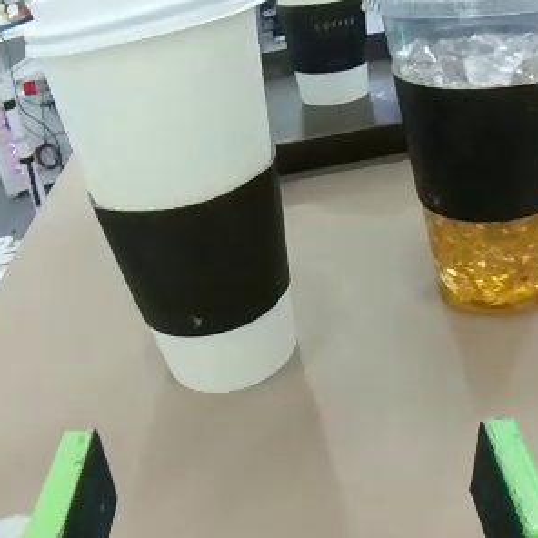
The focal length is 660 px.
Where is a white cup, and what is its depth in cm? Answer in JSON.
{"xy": [188, 200], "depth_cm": 22.1}
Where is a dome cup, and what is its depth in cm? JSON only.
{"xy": [491, 129], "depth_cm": 24.3}
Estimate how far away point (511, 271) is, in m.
0.28
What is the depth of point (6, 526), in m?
0.09
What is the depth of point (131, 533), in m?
0.21
